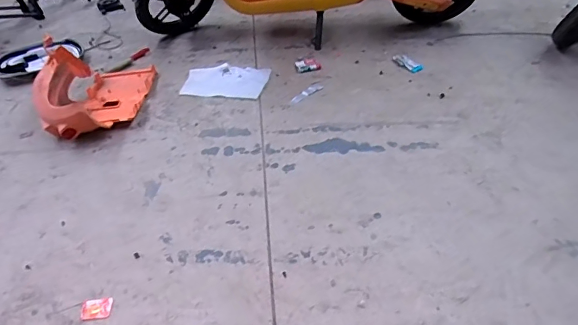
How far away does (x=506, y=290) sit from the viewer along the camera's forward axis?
990mm

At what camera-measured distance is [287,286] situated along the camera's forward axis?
3.318 ft

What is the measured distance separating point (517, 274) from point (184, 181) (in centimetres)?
93.0

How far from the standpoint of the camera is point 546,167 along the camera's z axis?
1.325 meters

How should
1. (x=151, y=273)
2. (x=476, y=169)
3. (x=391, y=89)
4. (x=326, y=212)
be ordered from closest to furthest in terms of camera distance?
(x=151, y=273) < (x=326, y=212) < (x=476, y=169) < (x=391, y=89)

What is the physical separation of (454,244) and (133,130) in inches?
44.72

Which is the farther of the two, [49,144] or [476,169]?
[49,144]

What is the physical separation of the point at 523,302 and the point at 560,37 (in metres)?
1.396

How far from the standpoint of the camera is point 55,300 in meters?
1.036

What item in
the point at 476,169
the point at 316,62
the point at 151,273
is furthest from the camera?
the point at 316,62

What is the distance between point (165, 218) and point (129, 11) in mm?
1798

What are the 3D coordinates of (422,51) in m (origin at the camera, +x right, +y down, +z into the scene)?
(0.589, -0.488, 1.916)

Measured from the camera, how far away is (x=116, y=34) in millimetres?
2303

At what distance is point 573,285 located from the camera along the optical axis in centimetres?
99.4

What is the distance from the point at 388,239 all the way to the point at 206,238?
18.55 inches

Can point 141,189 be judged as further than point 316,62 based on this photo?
No

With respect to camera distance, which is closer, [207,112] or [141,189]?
[141,189]

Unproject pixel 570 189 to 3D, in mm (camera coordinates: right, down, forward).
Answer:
(825, 79, 1274)

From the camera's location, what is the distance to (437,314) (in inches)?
37.13

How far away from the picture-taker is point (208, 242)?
1.131 metres

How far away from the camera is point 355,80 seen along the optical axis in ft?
5.700

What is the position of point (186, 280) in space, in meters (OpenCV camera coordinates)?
(-0.248, 0.285, 1.047)

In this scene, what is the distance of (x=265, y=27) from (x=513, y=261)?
1.625 metres
